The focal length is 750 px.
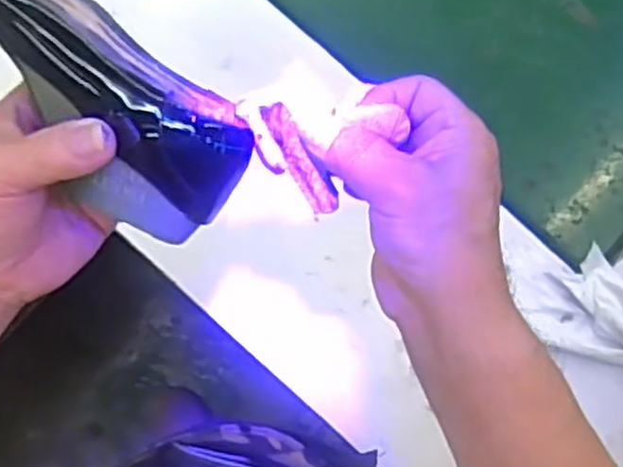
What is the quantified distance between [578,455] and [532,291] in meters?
0.336

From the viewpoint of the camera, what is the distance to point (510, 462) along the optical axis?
333mm

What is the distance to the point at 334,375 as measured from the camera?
64.8 centimetres

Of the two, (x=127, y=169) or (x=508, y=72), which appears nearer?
(x=127, y=169)

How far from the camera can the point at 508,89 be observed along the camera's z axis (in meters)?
0.763

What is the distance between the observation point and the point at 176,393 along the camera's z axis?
4.522 ft

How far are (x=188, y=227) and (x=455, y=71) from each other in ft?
1.534

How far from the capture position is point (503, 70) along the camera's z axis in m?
0.764

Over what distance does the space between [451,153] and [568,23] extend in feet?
1.627

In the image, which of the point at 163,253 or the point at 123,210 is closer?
the point at 123,210

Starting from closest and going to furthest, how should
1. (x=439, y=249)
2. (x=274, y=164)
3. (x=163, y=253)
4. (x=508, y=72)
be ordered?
(x=439, y=249), (x=274, y=164), (x=163, y=253), (x=508, y=72)

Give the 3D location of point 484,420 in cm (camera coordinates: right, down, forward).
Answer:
(8.0, 8.5, 33.7)

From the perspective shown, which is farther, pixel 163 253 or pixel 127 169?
pixel 163 253

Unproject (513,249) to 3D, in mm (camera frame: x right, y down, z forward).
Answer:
(181, 14, 653)

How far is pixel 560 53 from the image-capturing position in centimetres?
75.7

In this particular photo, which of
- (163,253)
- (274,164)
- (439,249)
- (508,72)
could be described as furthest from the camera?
(508,72)

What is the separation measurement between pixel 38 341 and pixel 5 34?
1.109m

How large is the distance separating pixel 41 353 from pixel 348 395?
3.012ft

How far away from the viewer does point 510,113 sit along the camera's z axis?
76.3cm

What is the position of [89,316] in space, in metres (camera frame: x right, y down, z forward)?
(-0.400, 0.151, 1.412)

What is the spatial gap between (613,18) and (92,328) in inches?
41.14

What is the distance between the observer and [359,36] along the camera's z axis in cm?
77.4

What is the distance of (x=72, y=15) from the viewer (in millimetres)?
362
